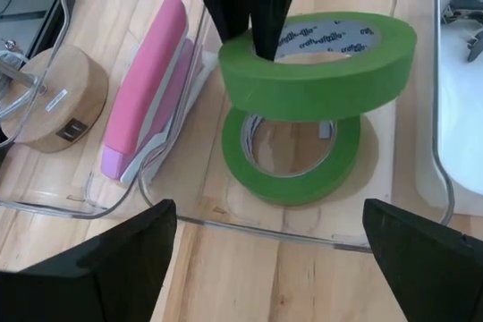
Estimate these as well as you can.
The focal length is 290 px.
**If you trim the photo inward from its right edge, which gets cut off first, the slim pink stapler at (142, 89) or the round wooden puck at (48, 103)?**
The slim pink stapler

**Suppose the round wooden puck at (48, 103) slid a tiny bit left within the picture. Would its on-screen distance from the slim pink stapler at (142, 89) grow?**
Yes

